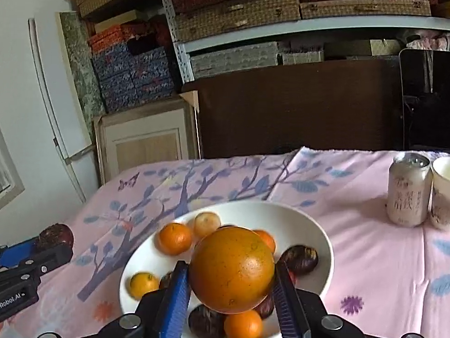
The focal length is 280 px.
Input: In OpenGL-style texture coordinates with v = 0 at the bottom of the image, which has the smaller v, the smooth orange fruit near (231, 267) or the paper cup?
Output: the smooth orange fruit
Input: Which sits closer to the frame's right border: the paper cup or the smooth orange fruit near (231, 267)?
Output: the paper cup
Input: Suppose a tracker confused the two and placed the smooth orange fruit near (231, 267) at the paper cup's location. In the image, is its error toward the left or right?
Output: right
Input: In a coordinate system for this image where y increases upward, would the paper cup get a lower y value than the smooth orange fruit near (231, 267)?
Output: no
